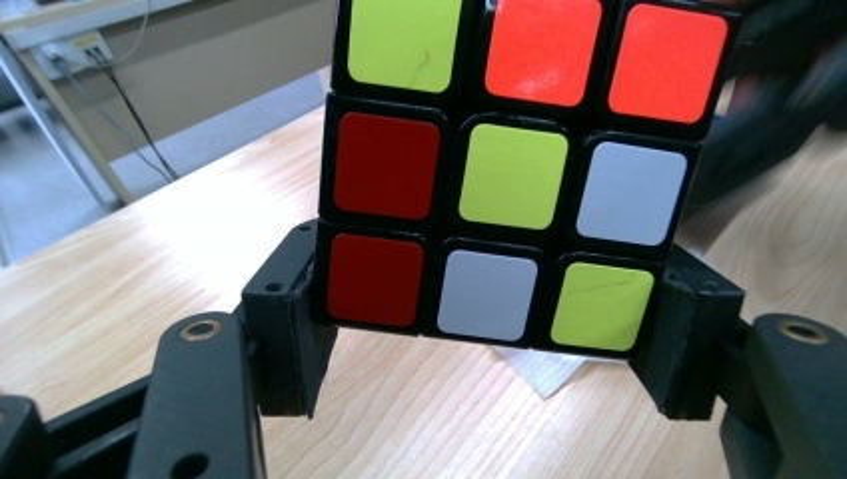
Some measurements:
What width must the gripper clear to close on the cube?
0.017 m
